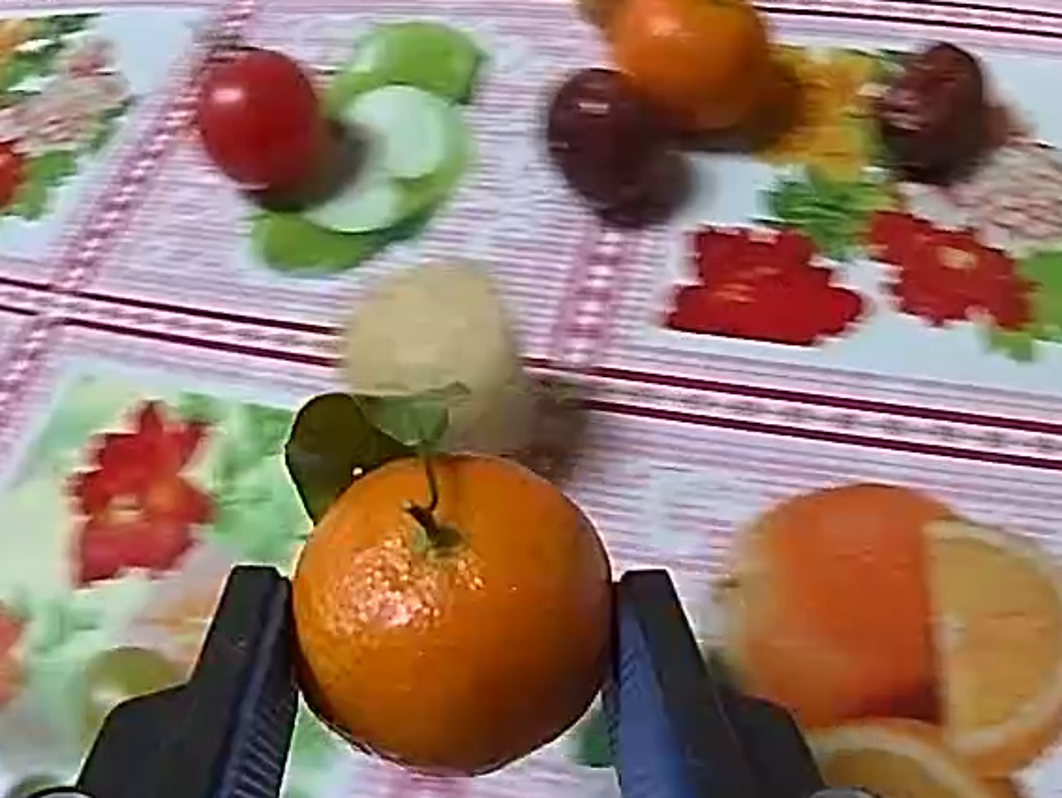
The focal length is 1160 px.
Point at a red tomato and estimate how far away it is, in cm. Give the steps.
Location: (259, 115)
Opposite edges: (235, 51), (289, 197)
Span in pixels = sqrt((289 - 235)^2 + (197 - 51)^2) = 156 px
Real span ≈ 3.6 cm
Depth = focal length * real span / span in pixels = 1160 * 3.6 / 156 = 26.8 cm
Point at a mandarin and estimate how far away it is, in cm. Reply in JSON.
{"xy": [447, 609], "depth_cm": 10.5}
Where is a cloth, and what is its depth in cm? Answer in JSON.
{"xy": [560, 299], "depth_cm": 23.2}
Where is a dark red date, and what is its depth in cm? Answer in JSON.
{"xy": [933, 107], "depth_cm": 22.5}
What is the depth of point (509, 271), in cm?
23.9
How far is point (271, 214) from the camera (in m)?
0.265
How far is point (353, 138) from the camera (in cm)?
27.7
